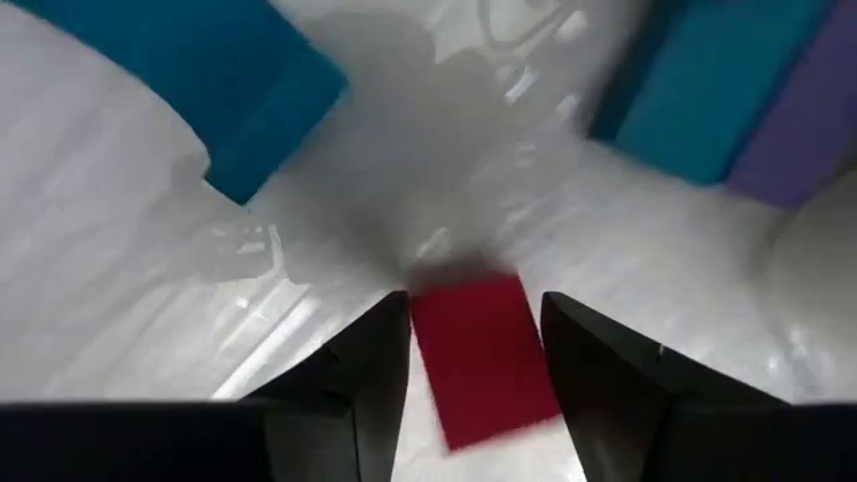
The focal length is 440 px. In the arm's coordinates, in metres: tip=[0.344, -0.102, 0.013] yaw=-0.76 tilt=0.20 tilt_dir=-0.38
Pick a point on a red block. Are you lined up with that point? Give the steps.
Red block: pixel (485, 355)
Spot straight below the gripper: (468, 313)
Error right in the image ≈ 0.003 m
Error up in the image ≈ -0.008 m
Image right, in the arm's axes = (cos(yaw), sin(yaw)) = (cos(-0.76), sin(-0.76)) = (0.725, -0.689)
Image up, in the arm's axes = (-sin(yaw), cos(yaw)) = (0.689, 0.725)
Move = error right · image right + error up · image up = 0.003 · (0.725, -0.689) + (-0.008) · (0.689, 0.725) = (-0.003, -0.008) m
Target = tip + move = (0.344, -0.102) + (-0.003, -0.008) = (0.341, -0.110) m
Length of the move = √((-0.003)² + (-0.008)²) = 0.009 m
Lined up (within 0.02 m)? 0.009 < 0.02, so yes
